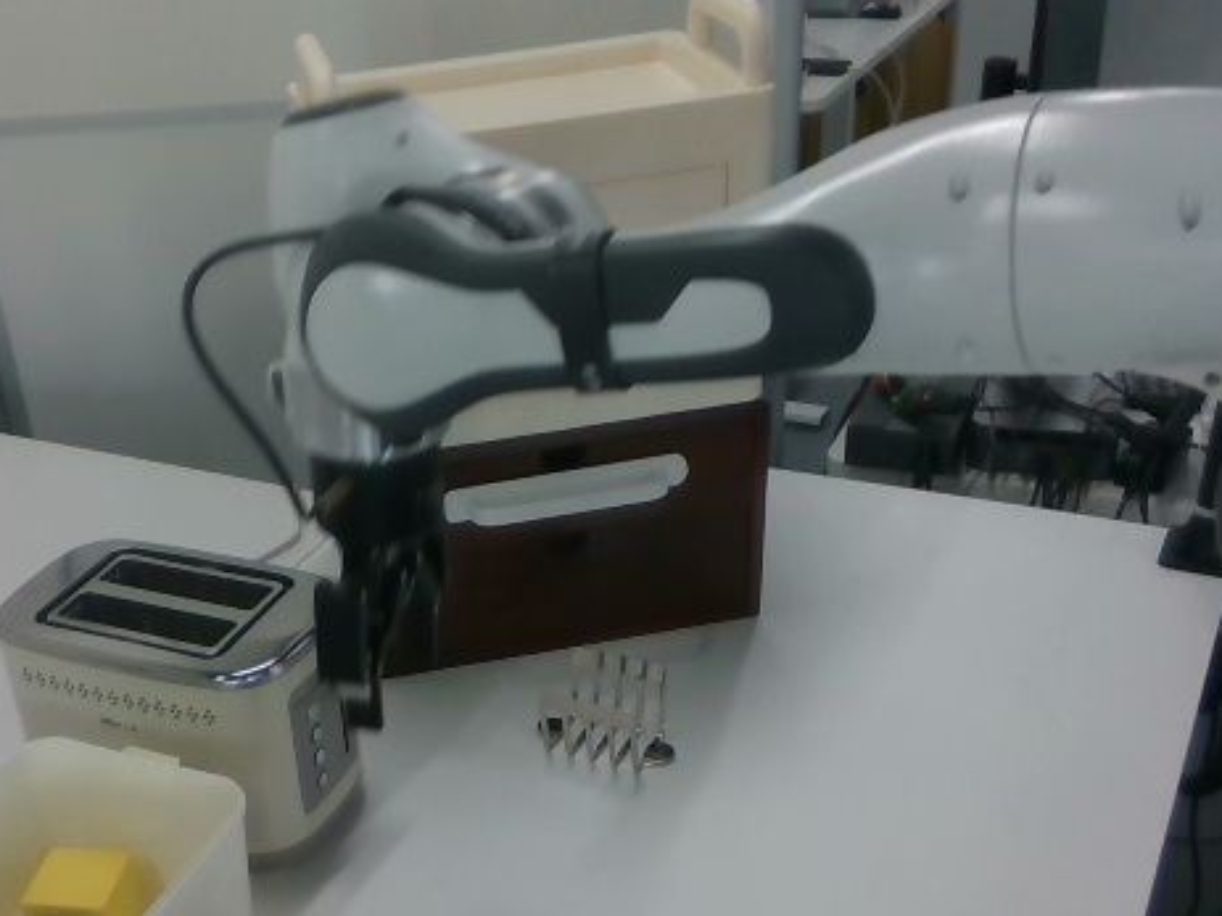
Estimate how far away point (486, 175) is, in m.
0.768
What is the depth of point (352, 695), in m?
0.918
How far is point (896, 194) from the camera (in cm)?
62.0
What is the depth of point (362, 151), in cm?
78.4
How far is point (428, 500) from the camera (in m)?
0.888
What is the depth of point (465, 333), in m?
0.688
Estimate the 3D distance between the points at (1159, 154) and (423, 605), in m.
0.512
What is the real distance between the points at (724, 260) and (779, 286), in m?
0.024
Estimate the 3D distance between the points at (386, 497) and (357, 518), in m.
0.021
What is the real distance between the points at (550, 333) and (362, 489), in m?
0.222
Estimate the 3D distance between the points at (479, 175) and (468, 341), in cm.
12.3
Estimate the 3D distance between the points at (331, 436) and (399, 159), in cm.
15.0
